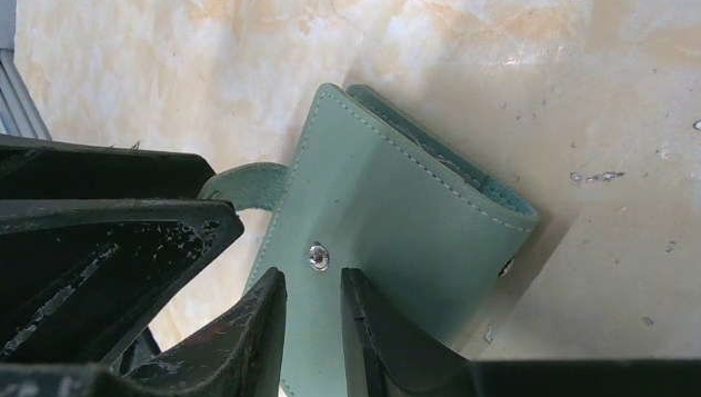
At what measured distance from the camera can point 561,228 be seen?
0.400 feet

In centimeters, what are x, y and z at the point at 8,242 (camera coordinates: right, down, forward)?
(-8.5, 1.1, 11.4)

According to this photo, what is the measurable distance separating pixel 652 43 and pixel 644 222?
0.127ft

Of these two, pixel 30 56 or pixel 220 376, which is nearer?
pixel 220 376

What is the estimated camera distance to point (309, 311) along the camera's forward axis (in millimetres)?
165

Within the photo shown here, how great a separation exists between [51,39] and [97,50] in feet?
0.339

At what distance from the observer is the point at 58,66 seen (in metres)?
0.379

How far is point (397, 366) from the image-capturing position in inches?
2.96

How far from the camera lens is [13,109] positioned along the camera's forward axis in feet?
1.599

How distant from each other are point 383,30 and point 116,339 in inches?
4.86

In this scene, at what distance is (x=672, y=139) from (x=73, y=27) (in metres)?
0.384

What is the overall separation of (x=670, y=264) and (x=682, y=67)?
0.137ft

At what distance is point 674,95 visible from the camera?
0.341ft

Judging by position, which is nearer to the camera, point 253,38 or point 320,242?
point 320,242

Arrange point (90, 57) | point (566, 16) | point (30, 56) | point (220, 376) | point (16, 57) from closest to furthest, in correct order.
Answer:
point (220, 376), point (566, 16), point (90, 57), point (30, 56), point (16, 57)

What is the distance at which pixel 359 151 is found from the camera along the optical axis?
14.1 cm

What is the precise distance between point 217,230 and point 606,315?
10.6 cm

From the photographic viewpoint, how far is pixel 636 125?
0.359 ft

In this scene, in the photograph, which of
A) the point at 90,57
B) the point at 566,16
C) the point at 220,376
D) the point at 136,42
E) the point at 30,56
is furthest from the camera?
the point at 30,56

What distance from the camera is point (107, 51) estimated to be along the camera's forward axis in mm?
308

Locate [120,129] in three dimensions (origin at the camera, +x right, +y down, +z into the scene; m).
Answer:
(-0.149, -0.044, 0.304)

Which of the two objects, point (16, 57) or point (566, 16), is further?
point (16, 57)

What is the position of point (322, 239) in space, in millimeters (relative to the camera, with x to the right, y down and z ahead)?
(-9, 13, 156)
